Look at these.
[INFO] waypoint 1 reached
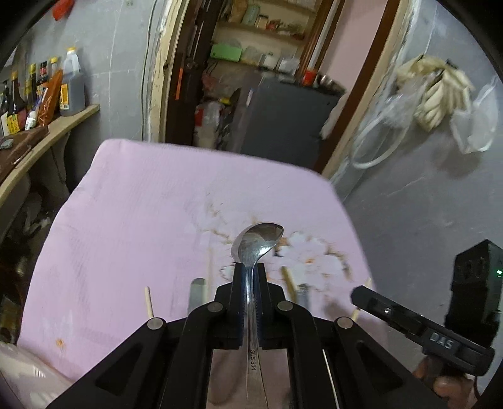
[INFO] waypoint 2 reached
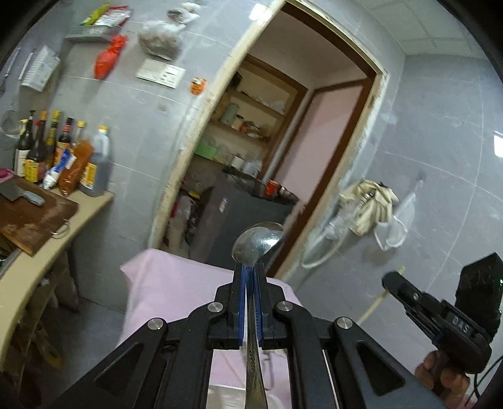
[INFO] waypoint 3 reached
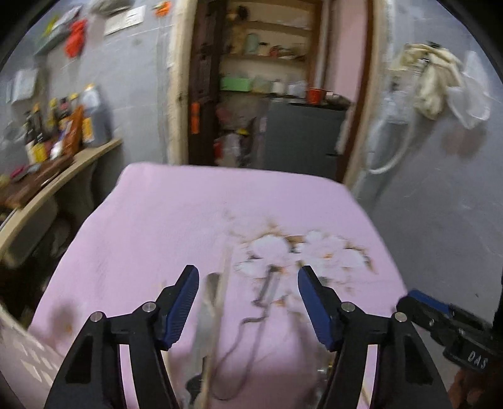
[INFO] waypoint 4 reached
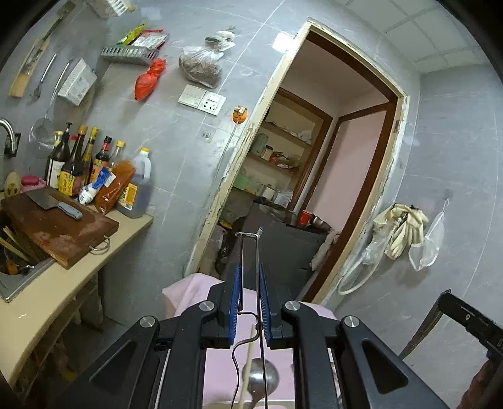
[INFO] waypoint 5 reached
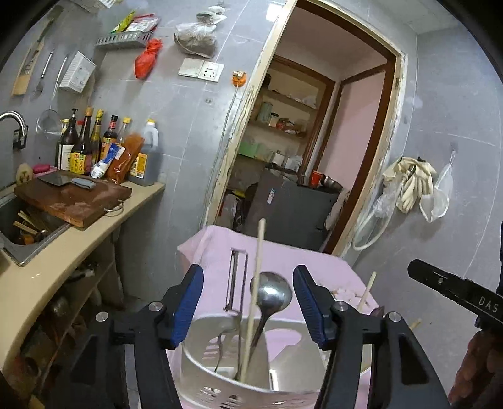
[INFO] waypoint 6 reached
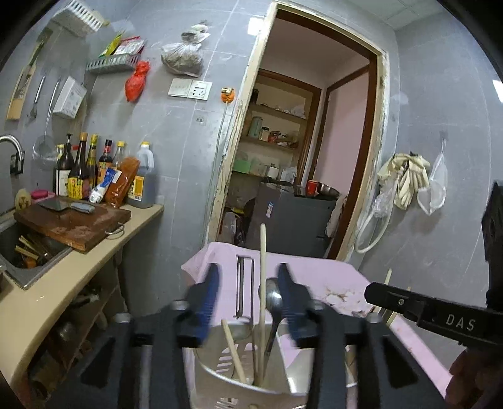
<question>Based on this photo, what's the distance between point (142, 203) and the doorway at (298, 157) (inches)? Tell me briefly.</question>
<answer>About 70.4 inches.</answer>
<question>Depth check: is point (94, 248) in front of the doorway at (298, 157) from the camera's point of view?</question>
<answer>yes</answer>
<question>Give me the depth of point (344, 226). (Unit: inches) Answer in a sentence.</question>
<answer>Its depth is about 39.5 inches.</answer>
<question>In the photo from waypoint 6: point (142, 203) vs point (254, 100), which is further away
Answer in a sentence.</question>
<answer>Point (254, 100) lies farther out.</answer>
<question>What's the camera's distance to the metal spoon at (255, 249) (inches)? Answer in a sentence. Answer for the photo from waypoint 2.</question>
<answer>Its depth is about 5.3 inches.</answer>
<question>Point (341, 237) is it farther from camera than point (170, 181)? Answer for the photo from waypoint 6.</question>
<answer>yes</answer>
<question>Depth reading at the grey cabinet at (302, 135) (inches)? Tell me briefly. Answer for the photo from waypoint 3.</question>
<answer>Estimated at 37.2 inches.</answer>
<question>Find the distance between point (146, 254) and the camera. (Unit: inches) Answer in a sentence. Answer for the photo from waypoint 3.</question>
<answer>Its depth is about 8.4 inches.</answer>
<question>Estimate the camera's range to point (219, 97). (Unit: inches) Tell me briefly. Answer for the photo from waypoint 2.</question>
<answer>About 25.0 inches from the camera.</answer>
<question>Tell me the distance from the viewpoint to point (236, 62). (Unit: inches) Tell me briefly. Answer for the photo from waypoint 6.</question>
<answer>Estimated at 24.5 inches.</answer>
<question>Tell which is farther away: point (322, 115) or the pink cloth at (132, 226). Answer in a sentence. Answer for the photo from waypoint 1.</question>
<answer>The farther one is point (322, 115).</answer>
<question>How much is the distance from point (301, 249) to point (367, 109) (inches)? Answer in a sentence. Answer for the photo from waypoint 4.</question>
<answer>That's roughly 54.2 inches.</answer>
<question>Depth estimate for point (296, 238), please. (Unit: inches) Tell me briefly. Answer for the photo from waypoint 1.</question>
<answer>10.9 inches from the camera.</answer>
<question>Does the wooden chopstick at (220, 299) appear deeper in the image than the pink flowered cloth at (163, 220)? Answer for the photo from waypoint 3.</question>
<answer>no</answer>
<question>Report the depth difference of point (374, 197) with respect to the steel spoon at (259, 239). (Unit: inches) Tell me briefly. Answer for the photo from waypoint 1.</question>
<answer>19.4 inches, approximately.</answer>
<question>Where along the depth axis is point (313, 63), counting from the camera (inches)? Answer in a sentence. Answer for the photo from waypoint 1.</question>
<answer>It's about 47.4 inches away.</answer>
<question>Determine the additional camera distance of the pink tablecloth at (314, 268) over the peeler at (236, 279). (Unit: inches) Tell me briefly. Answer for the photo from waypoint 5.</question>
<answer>Estimated 6.0 inches.</answer>
